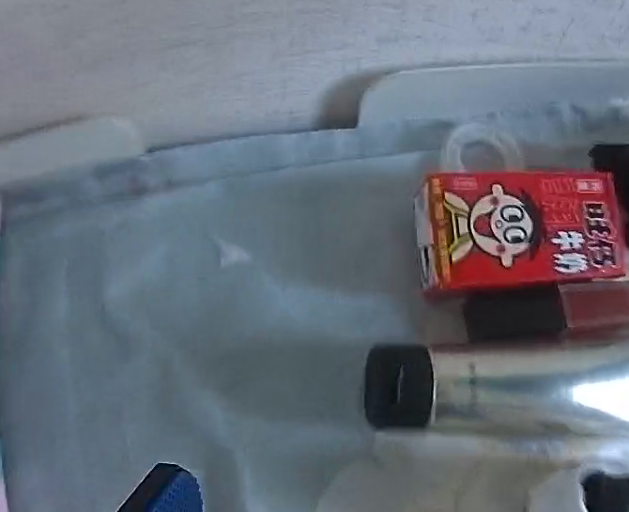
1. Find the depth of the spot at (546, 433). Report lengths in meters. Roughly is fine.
0.21
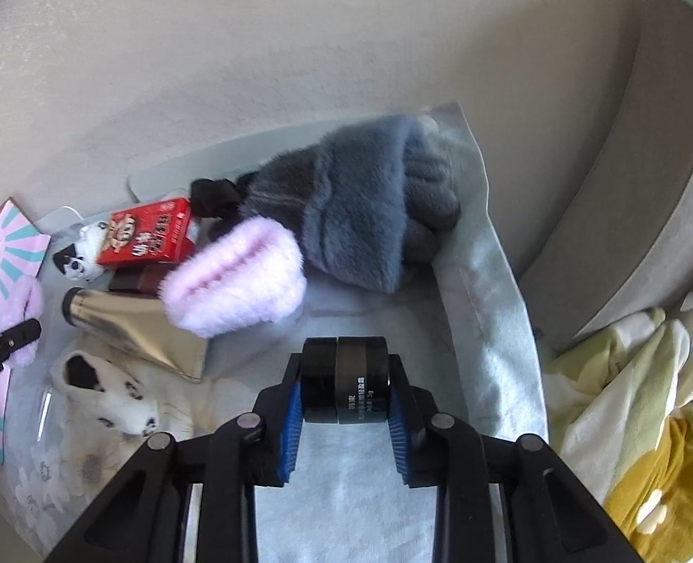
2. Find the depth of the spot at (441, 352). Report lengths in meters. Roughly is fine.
0.15
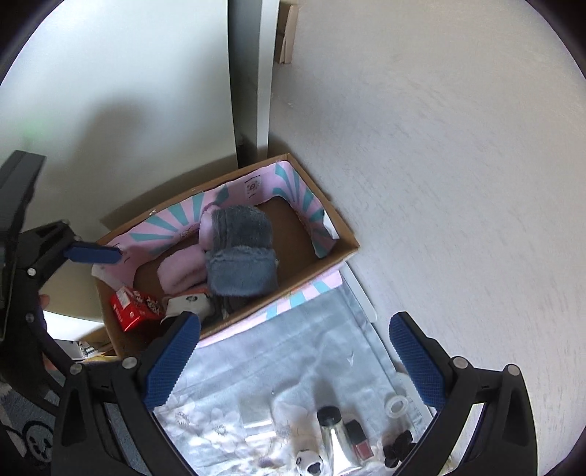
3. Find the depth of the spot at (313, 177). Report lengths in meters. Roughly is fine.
0.31
